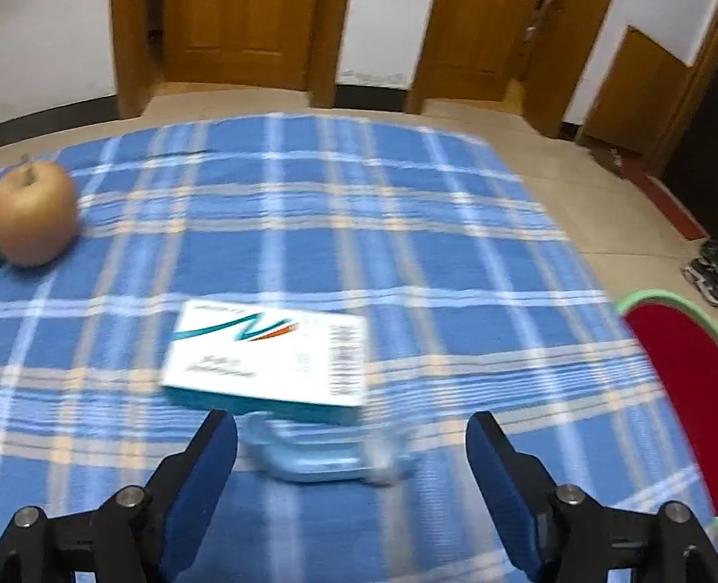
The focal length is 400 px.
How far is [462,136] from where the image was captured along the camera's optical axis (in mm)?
395

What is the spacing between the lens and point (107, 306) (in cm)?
19.0

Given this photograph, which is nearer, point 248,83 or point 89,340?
point 89,340

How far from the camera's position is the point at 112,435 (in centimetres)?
14.5

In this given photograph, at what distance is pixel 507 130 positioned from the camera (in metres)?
1.92

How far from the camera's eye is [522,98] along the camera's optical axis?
2.29 metres

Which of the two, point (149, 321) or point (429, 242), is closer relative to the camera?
point (149, 321)

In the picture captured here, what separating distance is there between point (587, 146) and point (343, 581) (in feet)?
8.82

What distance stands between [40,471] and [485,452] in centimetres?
18.6

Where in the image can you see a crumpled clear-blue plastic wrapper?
(326,457)

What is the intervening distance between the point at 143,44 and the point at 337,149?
5.684 ft

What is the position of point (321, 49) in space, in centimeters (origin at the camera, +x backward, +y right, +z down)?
(-150.0, -16.0, -106.3)

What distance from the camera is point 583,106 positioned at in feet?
6.24

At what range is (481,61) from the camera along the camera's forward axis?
1972mm

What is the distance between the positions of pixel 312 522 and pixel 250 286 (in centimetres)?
13.0

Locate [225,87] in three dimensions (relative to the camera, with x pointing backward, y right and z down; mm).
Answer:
(-1731, -665, -1036)

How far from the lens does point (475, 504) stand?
154 millimetres

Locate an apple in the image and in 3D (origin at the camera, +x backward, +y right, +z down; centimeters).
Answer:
(33, 213), at (-16.9, -18.9, -4.9)

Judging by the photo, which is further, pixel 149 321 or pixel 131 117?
pixel 131 117

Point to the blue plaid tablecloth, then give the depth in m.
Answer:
(297, 222), 0.257 m
